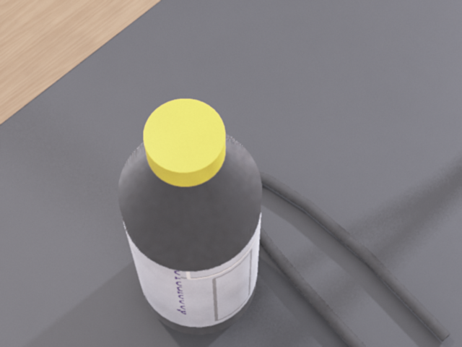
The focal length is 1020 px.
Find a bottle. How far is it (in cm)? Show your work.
Position in the image: (193, 218)
Opposite edges: (122, 216), (260, 216)
Apparent size = 260 - 122 = 138 px
Real size ~ 5.7 cm
Depth = focal length * real size / apparent size = 1020 * 5.7 / 138 = 42.1 cm
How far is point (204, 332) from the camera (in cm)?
51.5
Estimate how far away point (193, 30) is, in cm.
59.0
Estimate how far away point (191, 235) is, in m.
0.40
